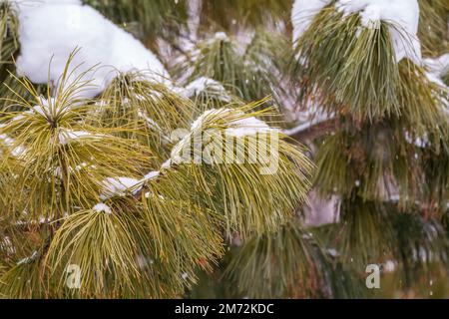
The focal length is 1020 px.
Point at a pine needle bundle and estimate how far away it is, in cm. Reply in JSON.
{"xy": [363, 71], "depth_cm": 136.4}
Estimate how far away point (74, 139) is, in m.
1.159
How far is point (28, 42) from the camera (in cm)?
146.2
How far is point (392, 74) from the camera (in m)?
1.373
